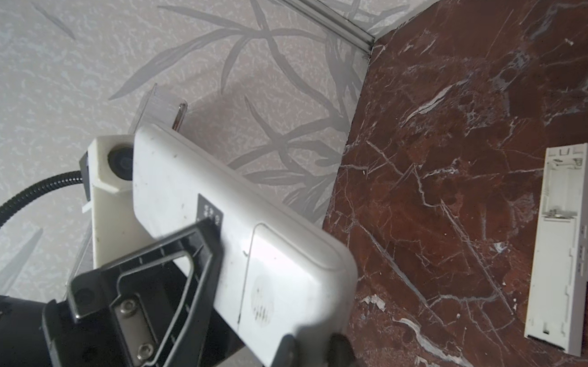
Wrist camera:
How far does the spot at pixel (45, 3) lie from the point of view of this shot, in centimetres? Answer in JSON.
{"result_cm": 53.3}
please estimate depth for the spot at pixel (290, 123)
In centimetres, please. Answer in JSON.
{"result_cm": 69.3}
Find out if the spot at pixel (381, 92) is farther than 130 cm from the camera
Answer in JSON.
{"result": false}
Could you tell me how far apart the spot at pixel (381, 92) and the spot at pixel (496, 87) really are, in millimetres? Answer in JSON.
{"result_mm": 251}
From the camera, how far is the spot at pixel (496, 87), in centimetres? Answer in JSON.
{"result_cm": 34.7}
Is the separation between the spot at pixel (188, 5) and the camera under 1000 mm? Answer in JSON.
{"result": true}
